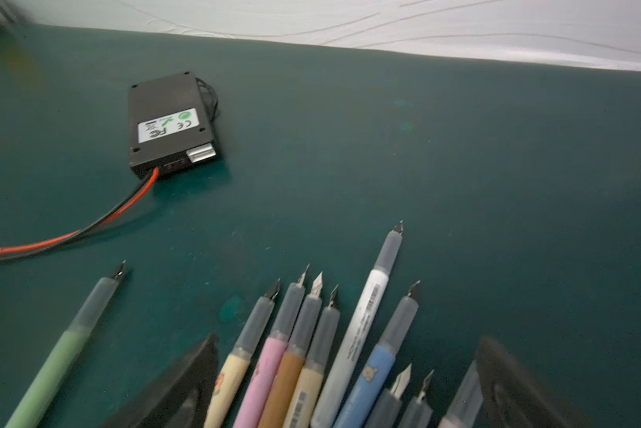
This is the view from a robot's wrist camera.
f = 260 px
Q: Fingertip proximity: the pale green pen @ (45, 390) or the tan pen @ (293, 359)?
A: The tan pen
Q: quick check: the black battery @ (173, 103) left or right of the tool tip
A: Left
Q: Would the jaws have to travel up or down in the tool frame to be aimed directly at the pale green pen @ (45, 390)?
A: Down
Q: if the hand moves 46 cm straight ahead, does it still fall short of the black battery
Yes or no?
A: No
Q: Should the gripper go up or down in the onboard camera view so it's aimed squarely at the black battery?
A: Up
